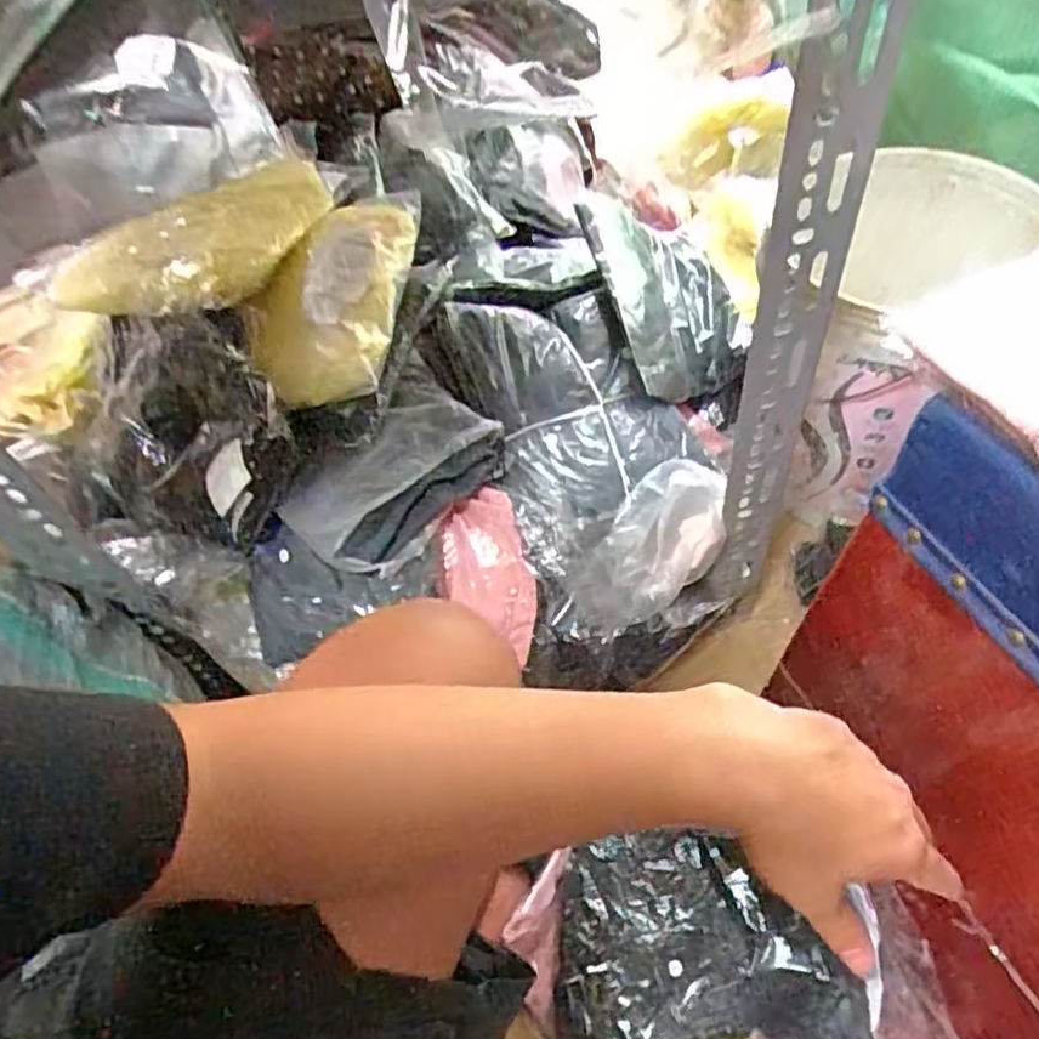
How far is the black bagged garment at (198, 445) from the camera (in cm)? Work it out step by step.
Opposite edges: (231, 311), (232, 549)
Actual size ≈ 23.1 cm
Size in the image = √((232 − 231)² + (549 − 311)²) = 238 px
Focal length ≈ 810 px
Depth = focal length × actual size ÷ size in the image = 810 × 23.1 ÷ 238 = 78.6 cm
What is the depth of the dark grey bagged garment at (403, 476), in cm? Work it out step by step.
Opposite edges: (465, 405), (321, 559)
Actual size ≈ 19.9 cm
Size in the image = √((465 − 321)² + (559 − 405)²) = 211 px
Depth = focal length × actual size ÷ size in the image = 810 × 19.9 ÷ 211 = 76.4 cm
